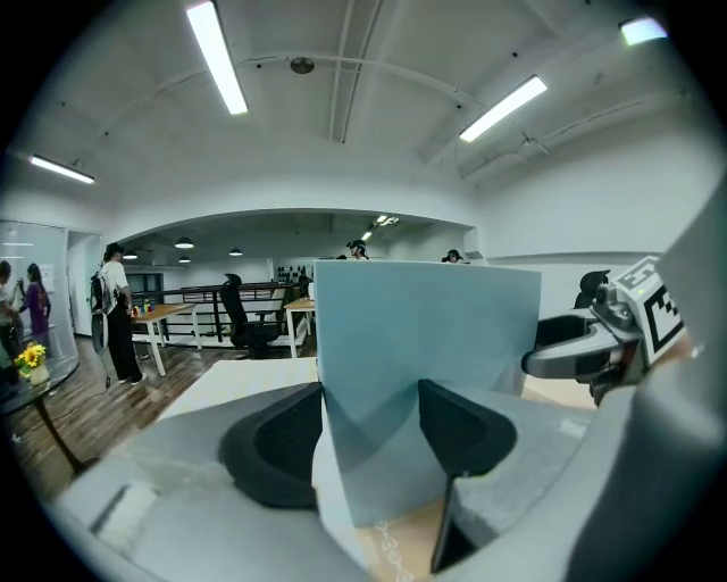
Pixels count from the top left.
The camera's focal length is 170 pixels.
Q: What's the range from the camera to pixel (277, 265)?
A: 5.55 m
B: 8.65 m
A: A
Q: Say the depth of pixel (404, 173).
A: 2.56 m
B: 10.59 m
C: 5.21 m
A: A
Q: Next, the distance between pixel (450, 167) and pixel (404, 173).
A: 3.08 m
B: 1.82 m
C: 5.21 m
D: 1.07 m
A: D
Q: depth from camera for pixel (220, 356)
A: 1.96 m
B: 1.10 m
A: A
